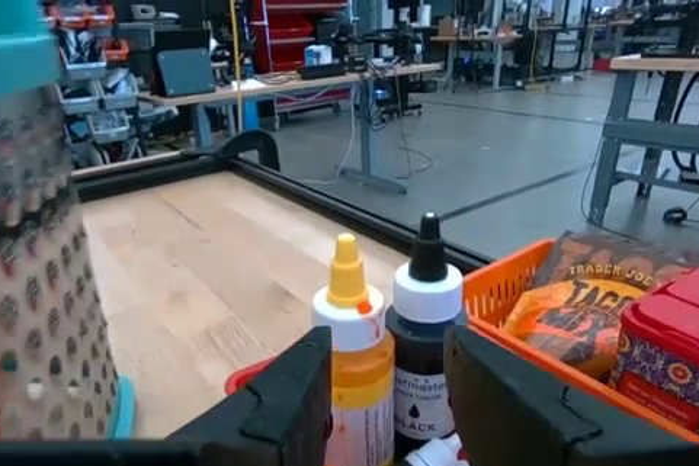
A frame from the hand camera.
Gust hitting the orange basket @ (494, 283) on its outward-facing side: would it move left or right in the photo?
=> left
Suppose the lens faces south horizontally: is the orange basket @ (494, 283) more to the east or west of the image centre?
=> west
